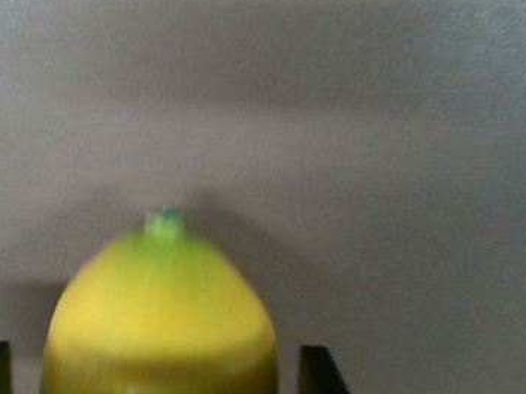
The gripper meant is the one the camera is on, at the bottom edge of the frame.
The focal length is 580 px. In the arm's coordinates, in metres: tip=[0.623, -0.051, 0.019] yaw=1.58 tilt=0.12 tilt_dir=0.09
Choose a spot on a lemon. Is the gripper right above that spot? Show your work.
Lemon: at (159, 372)
Spot straight below the gripper: (155, 381)
Error right in the image ≈ 0.004 m
Error up in the image ≈ 0.024 m
Image right, in the arm's axes = (cos(yaw), sin(yaw)) = (cos(1.58), sin(1.58)) = (-0.009, 1.000)
Image up, in the arm's axes = (-sin(yaw), cos(yaw)) = (-1.000, -0.009)
Move = error right × image right + error up × image up = 0.004 × (-0.009, 1.000) + 0.024 × (-1.000, -0.009) = (-0.024, 0.004) m
Target = tip + move = (0.623, -0.051) + (-0.024, 0.004) = (0.599, -0.047) m
Length of the move = √((-0.024)² + 0.004²) = 0.024 m
Lined up (within 0.02 m)? 0.024 ≥ 0.02, so no
